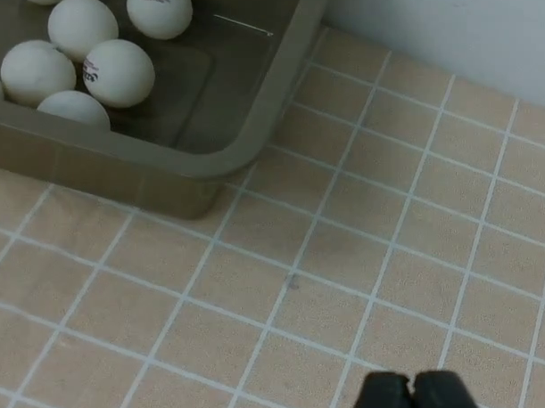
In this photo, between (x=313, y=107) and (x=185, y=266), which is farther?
(x=313, y=107)

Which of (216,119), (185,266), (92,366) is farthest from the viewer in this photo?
(216,119)

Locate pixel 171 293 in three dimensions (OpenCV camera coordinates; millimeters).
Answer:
(-53, 48, 442)

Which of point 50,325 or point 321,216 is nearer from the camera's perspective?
point 50,325

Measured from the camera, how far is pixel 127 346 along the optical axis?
0.423 meters

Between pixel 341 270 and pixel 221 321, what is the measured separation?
7.4 centimetres

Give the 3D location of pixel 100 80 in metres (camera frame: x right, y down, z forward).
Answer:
(-0.096, -0.070, 0.477)

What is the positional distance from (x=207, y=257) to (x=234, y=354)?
6.1 cm

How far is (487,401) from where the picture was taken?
1.375 feet

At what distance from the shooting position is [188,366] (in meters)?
0.418

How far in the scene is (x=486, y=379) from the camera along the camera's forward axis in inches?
16.77

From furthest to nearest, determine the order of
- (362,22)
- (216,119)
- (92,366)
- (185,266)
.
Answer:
1. (362,22)
2. (216,119)
3. (185,266)
4. (92,366)

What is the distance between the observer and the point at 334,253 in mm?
465

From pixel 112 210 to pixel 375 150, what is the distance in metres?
0.163

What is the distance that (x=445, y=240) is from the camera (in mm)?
476

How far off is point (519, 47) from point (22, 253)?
0.329 m

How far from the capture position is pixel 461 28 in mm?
531

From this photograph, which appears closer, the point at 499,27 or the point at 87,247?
the point at 87,247

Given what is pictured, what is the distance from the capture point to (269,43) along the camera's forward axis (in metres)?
0.549

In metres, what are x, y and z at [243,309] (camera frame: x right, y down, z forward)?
(-0.015, 0.057, 0.440)

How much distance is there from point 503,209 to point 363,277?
107 mm

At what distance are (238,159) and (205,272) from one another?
91mm

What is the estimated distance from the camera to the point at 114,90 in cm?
47.7
